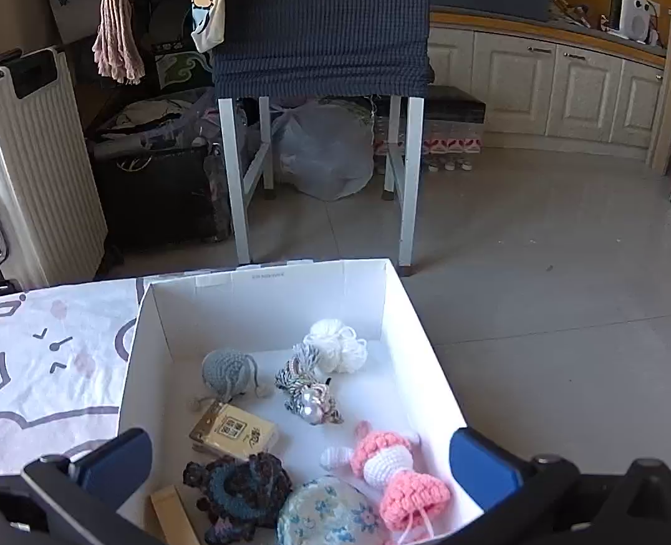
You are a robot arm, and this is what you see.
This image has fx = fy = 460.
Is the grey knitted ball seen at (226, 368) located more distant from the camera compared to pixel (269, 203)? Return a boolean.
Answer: False
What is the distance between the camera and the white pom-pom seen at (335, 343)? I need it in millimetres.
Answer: Around 499 mm
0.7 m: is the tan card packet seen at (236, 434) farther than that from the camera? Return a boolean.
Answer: False
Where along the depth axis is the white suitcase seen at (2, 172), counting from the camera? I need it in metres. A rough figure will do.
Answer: Around 0.56 m
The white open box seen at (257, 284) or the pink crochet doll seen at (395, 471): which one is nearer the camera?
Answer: The pink crochet doll
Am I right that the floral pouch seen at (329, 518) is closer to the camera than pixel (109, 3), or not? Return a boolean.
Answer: True
